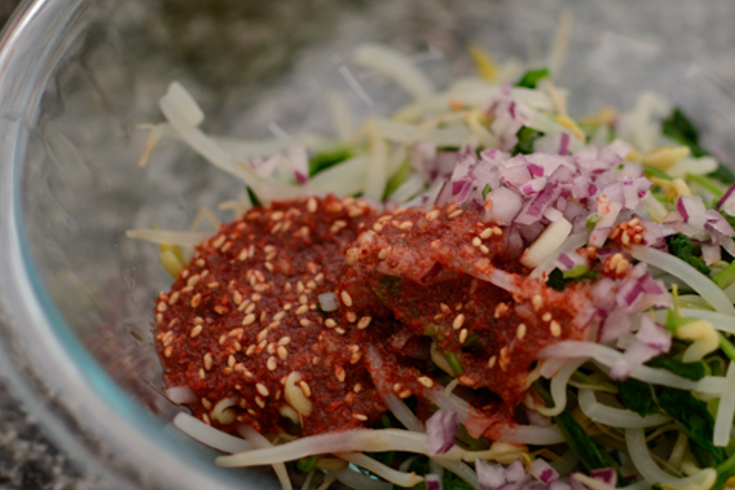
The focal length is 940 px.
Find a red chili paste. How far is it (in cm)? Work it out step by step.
Location: (368, 326)
Edge pixels: (158, 323), (581, 305)
Size in the image = sqrt((581 - 158)^2 + (323 - 305)^2) = 423 px
Physical size: about 9.0 cm
Depth = focal length * physical size / size in the image = 940 * 9.0 / 423 = 20.0 cm
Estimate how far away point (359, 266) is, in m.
0.200
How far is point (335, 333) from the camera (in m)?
0.203
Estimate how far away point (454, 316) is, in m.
0.196
